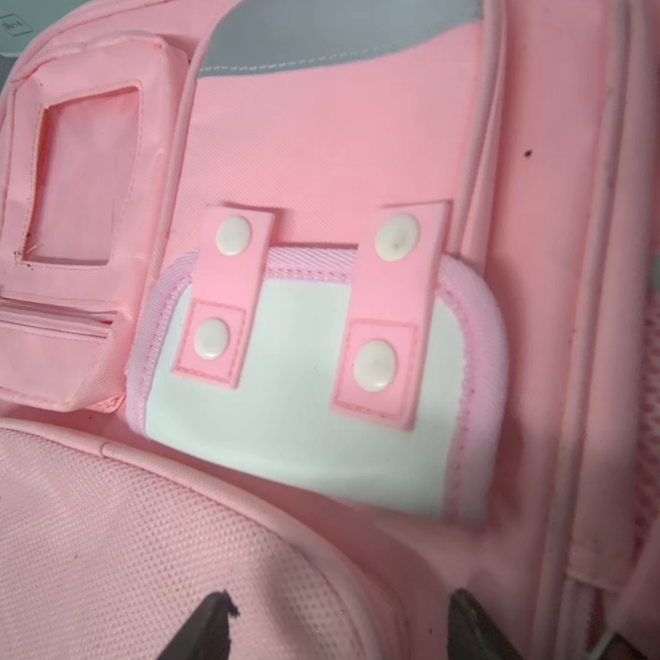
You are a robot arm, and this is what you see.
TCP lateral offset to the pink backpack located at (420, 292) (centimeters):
right: 1.9
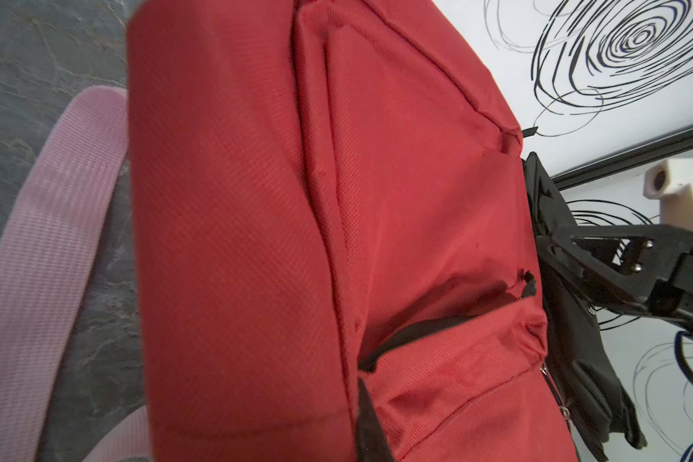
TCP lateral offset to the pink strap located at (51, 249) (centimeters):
left: 11.2
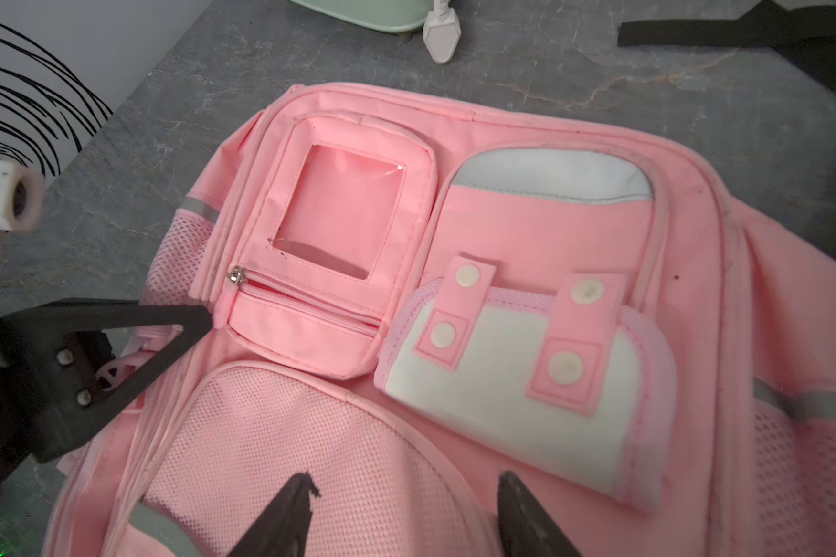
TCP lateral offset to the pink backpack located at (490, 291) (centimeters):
right: 4.5
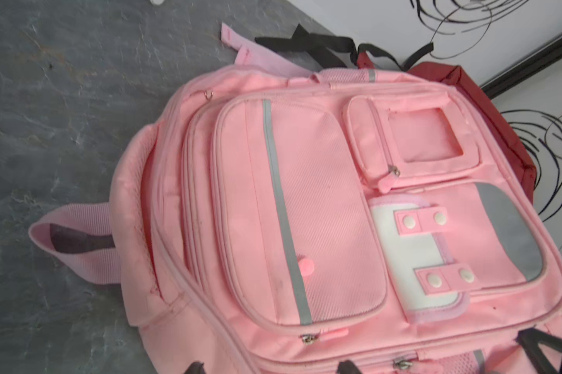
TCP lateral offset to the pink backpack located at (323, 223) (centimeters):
right: 4.5
